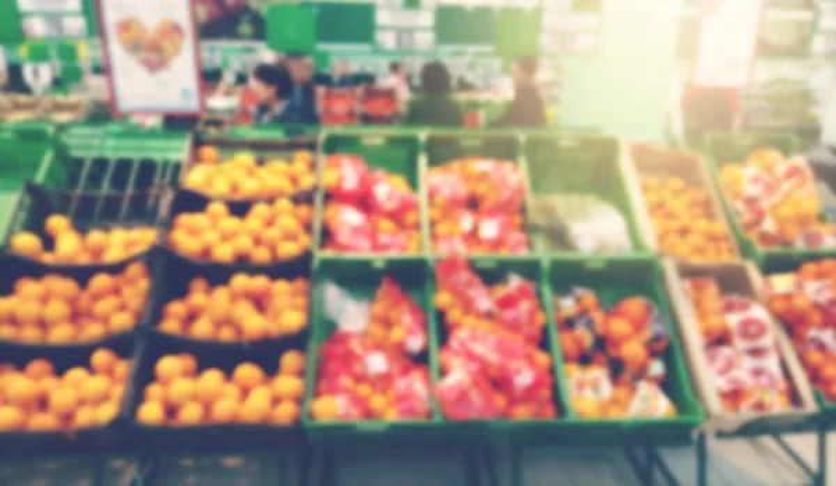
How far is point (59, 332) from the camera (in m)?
2.74
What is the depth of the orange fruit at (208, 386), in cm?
254.7
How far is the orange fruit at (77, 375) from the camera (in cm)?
260.8
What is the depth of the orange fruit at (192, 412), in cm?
247.5
